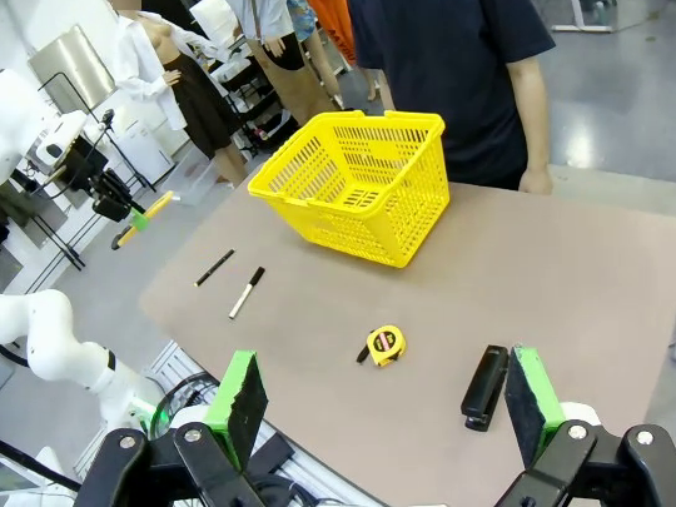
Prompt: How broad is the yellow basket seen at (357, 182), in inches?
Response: about 14.6 inches

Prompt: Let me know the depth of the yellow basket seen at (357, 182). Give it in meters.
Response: about 1.062 meters

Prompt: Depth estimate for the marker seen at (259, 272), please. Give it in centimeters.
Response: about 98.3 centimeters

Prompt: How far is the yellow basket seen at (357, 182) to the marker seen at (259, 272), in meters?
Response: about 0.308 meters

